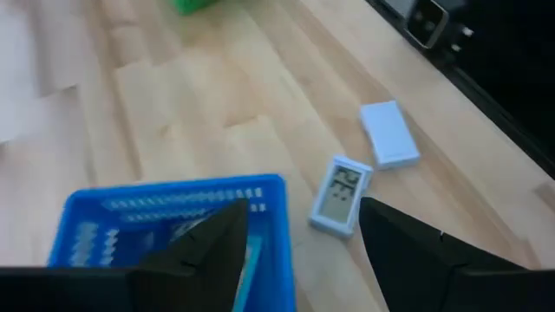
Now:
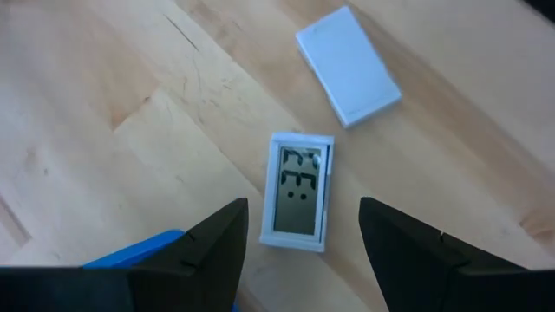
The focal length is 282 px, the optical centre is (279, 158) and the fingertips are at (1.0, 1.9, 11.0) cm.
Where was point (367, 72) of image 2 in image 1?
[400, 137]
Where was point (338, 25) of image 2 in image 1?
[387, 109]
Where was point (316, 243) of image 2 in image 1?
[347, 228]
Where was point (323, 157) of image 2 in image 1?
[362, 178]
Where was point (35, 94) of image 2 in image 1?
[182, 97]
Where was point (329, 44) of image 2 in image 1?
[379, 116]
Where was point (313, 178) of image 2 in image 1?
[353, 189]
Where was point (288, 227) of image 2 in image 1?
[329, 214]
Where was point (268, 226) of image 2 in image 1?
[316, 209]
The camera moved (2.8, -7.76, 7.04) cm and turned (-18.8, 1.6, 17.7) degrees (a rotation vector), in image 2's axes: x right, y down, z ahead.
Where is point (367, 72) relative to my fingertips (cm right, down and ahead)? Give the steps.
Same point in image 1: (400, 137)
Lens distortion: small
Corrected for the turn = (400, 137) rotated by (18.8, -1.6, -17.7) degrees = (375, 0)
Shift in y = 0 - 72 = -72 px
Pixels from centre = 0 - 158 = -158 px
Depth = (focal length * move down - pixels from centre * move ahead) / shift = (282 * (-7.76) - (-158) * 7.04) / (-72) = (-2188.32 - (-1112.32)) / (-72) = -1076 / (-72) = 14.9 cm
Right of the camera = (x - centre x) * depth / focal length = (367 - 279) * 14.9 / 282 = 4.6 cm
Down from the camera = (y - centre y) * depth / focal length = (72 - 158) * 14.9 / 282 = -4.5 cm
From the fingertips = (right, down, depth) - fingertips = (4.6, -4.5, 14.9) - (1.0, 1.9, 11.0) = (3.6, -6.4, 3.9) cm
Is that point where the fingertips would close? no
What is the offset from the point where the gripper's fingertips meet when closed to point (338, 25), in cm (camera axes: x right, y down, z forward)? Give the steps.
Same point in image 1: (387, 109)
Lens distortion: small
Corrected for the turn = (387, 109) rotated by (18.8, -1.6, -17.7) degrees = (355, -29)
Shift in y = -29 - 25 = -54 px
Pixels from centre = -29 - 158 = -187 px
Depth = (focal length * move down - pixels from centre * move ahead) / shift = (282 * (-7.76) - (-187) * 7.04) / (-54) = (-2188.32 - (-1316.48)) / (-54) = -871.84 / (-54) = 16.1 cm
Right of the camera = (x - centre x) * depth / focal length = (338 - 279) * 16.1 / 282 = 3.4 cm
Down from the camera = (y - centre y) * depth / focal length = (25 - 158) * 16.1 / 282 = -7.6 cm
From the fingertips = (right, down, depth) - fingertips = (3.4, -7.6, 16.1) - (1.0, 1.9, 11.0) = (2.4, -9.5, 5.1) cm
Is that point where the fingertips would close? no
